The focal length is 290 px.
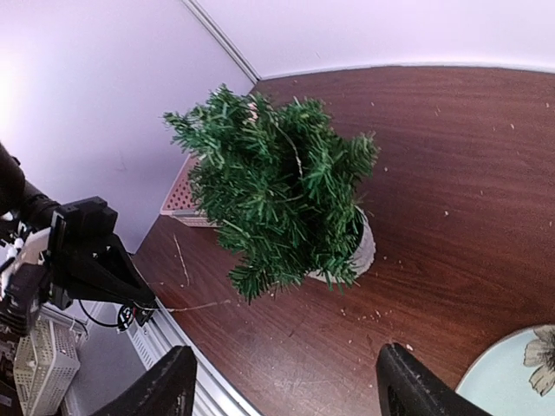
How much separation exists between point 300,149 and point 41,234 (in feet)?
0.802

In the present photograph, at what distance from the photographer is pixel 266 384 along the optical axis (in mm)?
360

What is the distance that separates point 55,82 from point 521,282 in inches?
40.05

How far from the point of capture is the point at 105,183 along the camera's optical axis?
734mm

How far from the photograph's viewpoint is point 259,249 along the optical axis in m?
0.221

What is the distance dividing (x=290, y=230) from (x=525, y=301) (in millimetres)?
279

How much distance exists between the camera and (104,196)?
29.04 inches

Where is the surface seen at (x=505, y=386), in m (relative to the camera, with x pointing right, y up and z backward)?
(0.228, -0.183, -0.199)

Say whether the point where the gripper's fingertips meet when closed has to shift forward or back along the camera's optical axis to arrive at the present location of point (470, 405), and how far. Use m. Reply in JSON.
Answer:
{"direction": "back", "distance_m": 0.041}

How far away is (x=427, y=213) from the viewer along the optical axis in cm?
37.0

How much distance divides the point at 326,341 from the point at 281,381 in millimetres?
86

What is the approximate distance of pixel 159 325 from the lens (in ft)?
1.801

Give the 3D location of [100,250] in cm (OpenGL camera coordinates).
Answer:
(-16.1, -3.9, -22.5)

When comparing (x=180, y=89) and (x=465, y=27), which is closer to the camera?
(x=465, y=27)

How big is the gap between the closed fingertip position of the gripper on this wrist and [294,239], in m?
0.140

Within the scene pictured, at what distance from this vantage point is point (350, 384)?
30.3 cm

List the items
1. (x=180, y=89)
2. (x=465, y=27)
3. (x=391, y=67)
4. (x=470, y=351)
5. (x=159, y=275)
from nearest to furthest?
(x=470, y=351) → (x=465, y=27) → (x=391, y=67) → (x=159, y=275) → (x=180, y=89)

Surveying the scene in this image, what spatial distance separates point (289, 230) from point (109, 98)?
29.24 inches

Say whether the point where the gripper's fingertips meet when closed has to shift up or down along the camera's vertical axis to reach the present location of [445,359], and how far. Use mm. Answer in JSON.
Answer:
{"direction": "down", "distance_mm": 115}

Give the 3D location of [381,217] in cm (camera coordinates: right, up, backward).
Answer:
(14.5, -1.7, -40.9)

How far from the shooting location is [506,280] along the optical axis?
26.3 cm

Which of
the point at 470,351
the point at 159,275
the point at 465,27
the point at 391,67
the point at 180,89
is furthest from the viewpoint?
the point at 180,89

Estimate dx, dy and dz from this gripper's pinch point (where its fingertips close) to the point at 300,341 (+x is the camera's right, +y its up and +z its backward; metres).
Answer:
(0.024, -0.131, -0.280)

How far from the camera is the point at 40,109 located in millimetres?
562

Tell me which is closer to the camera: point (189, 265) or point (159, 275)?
point (189, 265)

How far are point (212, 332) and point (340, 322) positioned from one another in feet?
0.757

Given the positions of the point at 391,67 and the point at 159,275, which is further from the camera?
the point at 159,275
